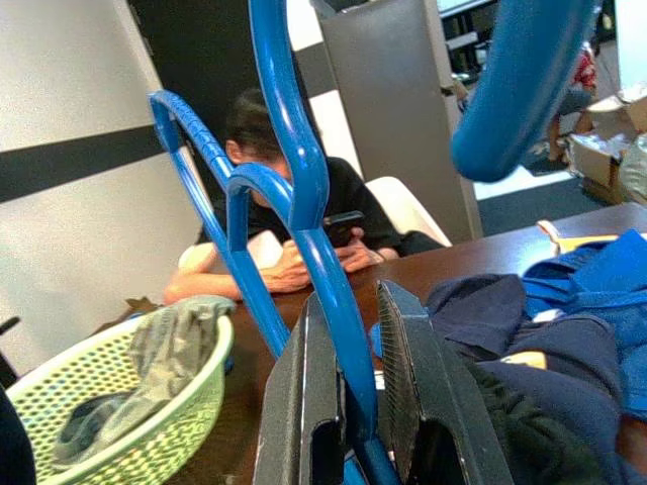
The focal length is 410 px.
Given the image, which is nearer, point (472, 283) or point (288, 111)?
point (288, 111)

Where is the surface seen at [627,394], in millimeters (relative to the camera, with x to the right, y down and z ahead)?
(237, 122, 317)

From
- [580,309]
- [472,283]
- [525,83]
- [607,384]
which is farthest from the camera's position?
[472,283]

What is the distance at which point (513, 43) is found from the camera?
0.188 ft

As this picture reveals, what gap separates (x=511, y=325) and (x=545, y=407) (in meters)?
0.121

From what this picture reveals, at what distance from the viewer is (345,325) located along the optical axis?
3.09 inches

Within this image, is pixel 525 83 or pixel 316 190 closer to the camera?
pixel 525 83

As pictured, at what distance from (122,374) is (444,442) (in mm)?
612

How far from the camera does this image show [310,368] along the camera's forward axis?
0.246ft

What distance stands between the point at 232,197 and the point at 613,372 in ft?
1.071

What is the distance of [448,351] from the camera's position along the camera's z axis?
7.9cm

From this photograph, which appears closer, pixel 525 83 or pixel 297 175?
pixel 525 83

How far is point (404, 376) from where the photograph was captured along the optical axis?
0.248 ft

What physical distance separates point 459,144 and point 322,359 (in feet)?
0.150

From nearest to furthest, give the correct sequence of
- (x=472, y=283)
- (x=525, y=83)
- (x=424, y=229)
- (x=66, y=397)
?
(x=525, y=83), (x=472, y=283), (x=66, y=397), (x=424, y=229)

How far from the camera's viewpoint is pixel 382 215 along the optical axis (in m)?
1.009

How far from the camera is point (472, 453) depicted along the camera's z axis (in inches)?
2.43

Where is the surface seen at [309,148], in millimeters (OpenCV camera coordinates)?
(-2, -18, 81)

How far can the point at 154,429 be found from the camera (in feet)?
1.171

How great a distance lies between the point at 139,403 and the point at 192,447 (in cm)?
12.7

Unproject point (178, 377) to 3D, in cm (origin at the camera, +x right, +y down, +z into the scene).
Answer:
(-18.3, 17.7, 52.0)

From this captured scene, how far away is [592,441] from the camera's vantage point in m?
0.261

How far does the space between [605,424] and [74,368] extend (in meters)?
0.599
